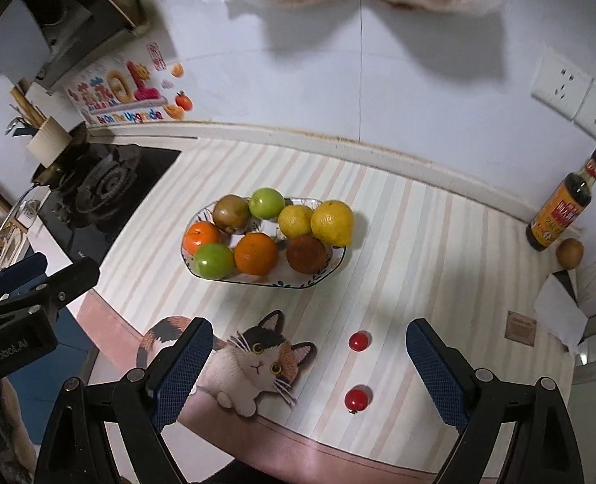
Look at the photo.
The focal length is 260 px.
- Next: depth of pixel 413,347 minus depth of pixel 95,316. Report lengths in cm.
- Around -30.0 cm
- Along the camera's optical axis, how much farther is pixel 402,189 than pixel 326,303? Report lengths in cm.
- Around 8.6 cm
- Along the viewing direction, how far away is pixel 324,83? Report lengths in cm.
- Around 38.2 cm
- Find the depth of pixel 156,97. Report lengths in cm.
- Around 55.5 cm
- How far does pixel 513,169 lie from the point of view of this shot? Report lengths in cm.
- Around 32.7 cm
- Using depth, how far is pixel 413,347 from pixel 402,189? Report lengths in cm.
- Around 40.8 cm
